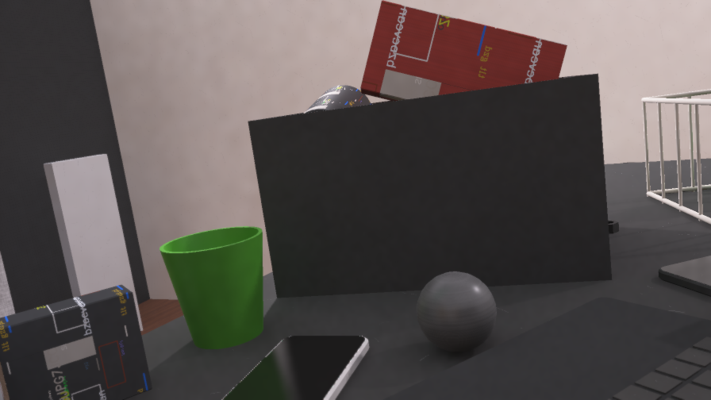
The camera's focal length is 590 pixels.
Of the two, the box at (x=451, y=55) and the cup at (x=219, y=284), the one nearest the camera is the cup.
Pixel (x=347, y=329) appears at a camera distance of 46 cm.
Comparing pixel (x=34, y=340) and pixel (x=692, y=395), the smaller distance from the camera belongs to pixel (x=692, y=395).
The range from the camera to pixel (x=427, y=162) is 51 cm.
